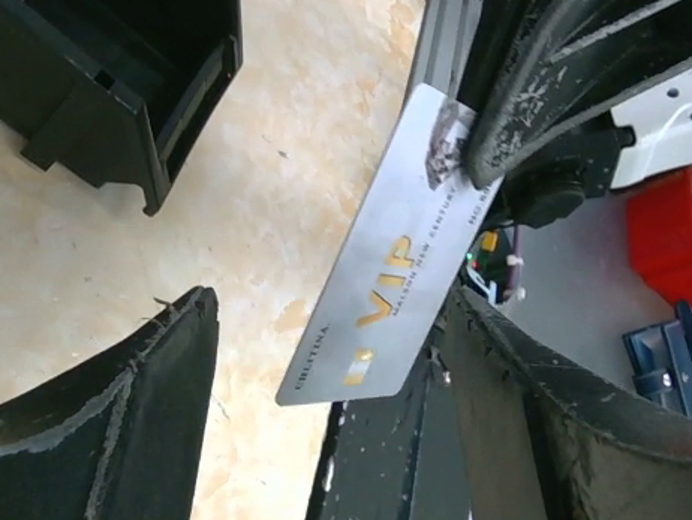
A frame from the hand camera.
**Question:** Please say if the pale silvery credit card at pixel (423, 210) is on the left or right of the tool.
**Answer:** right

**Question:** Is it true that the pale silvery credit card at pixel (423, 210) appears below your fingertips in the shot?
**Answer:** no

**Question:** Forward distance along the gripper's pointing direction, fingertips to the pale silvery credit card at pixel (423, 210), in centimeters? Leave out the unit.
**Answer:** 2.5

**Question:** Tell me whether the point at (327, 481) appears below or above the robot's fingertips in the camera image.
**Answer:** below

